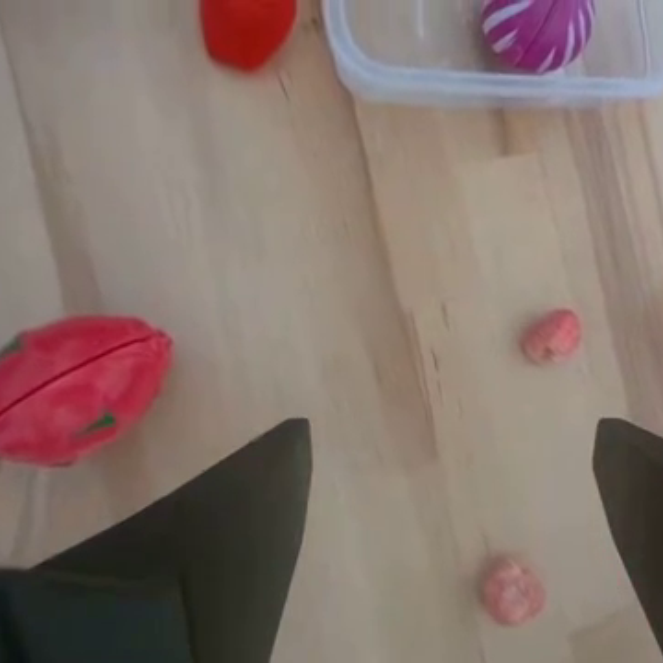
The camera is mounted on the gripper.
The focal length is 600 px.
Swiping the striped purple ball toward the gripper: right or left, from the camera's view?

Left.

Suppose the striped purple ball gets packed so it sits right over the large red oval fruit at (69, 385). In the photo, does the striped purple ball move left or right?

Left.

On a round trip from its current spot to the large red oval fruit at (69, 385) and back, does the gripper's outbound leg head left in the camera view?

Yes.

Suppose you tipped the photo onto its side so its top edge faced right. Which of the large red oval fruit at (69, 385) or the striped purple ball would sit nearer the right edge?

The striped purple ball.

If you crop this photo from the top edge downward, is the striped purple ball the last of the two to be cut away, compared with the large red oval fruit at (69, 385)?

No.

